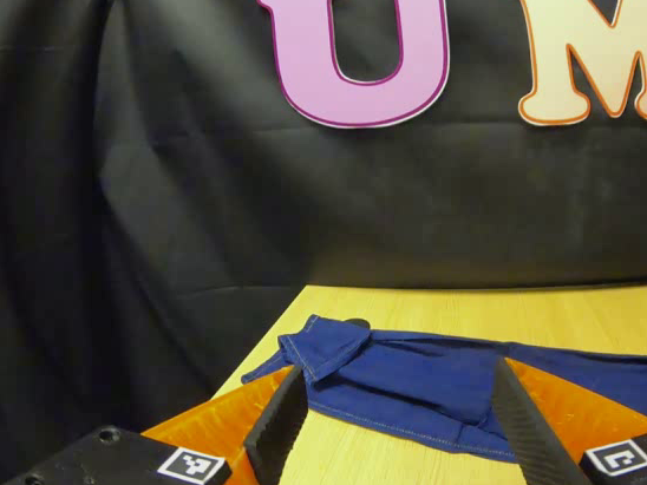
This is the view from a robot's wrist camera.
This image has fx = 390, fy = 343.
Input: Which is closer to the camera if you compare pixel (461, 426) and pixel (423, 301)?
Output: Pixel (461, 426), it seems.
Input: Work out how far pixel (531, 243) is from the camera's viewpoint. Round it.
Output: 22 inches, roughly.
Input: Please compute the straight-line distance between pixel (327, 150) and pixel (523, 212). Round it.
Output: Somewhere around 13 inches.
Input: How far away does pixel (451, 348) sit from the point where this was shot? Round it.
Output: Maybe 21 inches.
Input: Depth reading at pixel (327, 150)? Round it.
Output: 23 inches, roughly.
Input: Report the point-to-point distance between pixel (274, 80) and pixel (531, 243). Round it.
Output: Estimated: 21 inches.
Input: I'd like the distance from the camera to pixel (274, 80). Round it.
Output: Somewhere near 22 inches.
